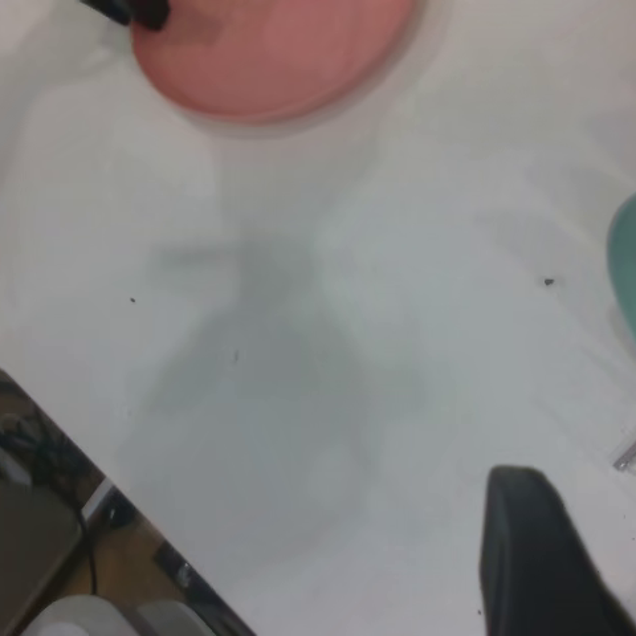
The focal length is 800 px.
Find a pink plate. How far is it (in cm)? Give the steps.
Location: (235, 60)
Edge pixels: (138, 61), (380, 61)
Apparent span = 380 − 138 = 242 px
Actual span ≈ 17.4 cm
Depth = focal length × actual span / apparent span = 800 × 17.4 / 242 = 57.5 cm
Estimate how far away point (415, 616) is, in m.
0.402
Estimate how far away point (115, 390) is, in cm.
50.3
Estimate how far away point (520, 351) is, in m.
0.430
